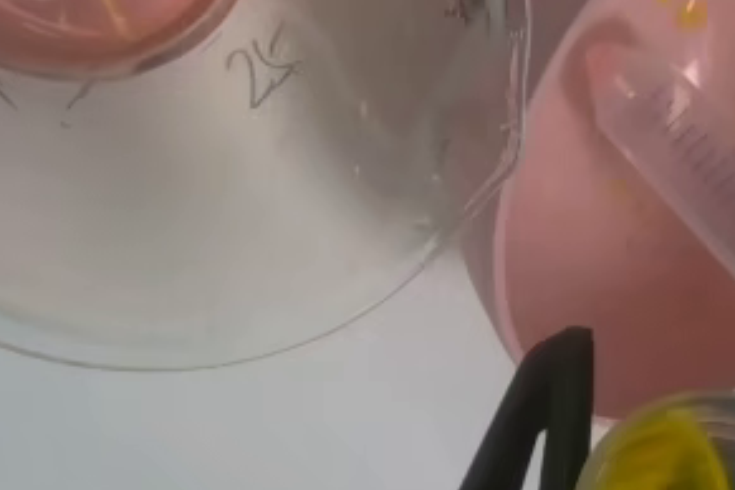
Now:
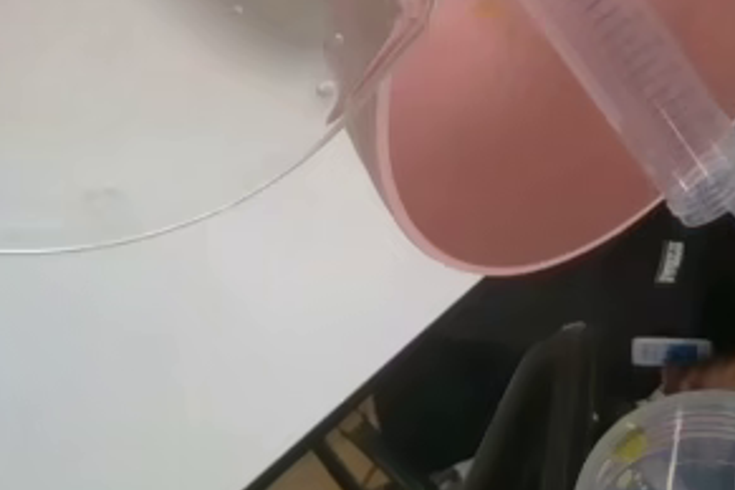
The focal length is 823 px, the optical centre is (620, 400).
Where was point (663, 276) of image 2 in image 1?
out of view
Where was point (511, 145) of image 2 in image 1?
[642, 308]
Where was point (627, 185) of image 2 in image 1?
out of view
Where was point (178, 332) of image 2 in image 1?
out of view
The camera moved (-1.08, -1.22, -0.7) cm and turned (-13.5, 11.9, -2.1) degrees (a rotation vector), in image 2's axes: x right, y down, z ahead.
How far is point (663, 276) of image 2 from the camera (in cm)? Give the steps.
Match in image 1: out of view, so can't triangulate
Depth ≈ 88.2 cm
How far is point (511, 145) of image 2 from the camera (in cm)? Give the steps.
Match in image 1: (642, 308)
Lens distortion: small
With the camera's turn undone = (642, 308) rotated by (13.5, -11.9, 2.1) degrees = (472, 96)
Shift in y = 96 - 145 = -49 px
Pixels from centre = 96 - 400 = -304 px
Depth = (focal length * move down - pixels from centre * move ahead) / shift = (823 * (-1.22) - (-304) * (-0.7)) / (-49) = (-1004.06 - 212.8) / (-49) = -1216.86 / (-49) = 24.8 cm
